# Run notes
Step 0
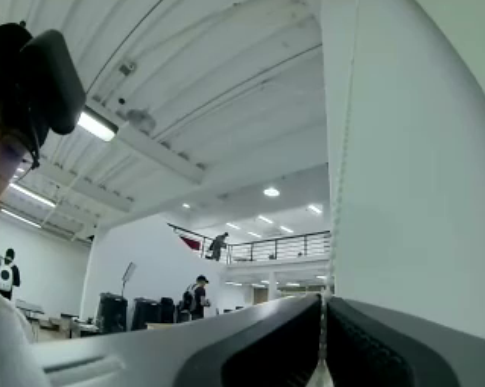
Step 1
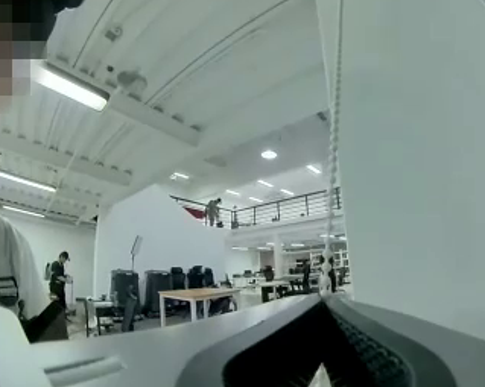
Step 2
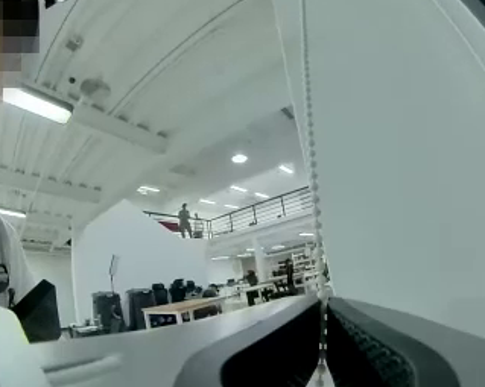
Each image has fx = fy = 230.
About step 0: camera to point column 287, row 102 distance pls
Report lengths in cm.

Around 154 cm.

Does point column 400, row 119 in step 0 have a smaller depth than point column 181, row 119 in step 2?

Yes.

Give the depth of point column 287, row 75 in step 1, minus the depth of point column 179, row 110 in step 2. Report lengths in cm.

-47 cm.

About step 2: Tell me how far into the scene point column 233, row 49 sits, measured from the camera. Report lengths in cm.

Around 151 cm.

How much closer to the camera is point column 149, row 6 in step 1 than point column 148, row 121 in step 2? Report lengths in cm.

103 cm.

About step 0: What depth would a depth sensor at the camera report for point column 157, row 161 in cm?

Around 223 cm.

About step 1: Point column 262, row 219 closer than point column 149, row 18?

No.

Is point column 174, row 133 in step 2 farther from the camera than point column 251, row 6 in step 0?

Yes.

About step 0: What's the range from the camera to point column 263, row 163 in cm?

Around 200 cm.

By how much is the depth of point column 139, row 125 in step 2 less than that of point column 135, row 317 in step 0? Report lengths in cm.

191 cm.

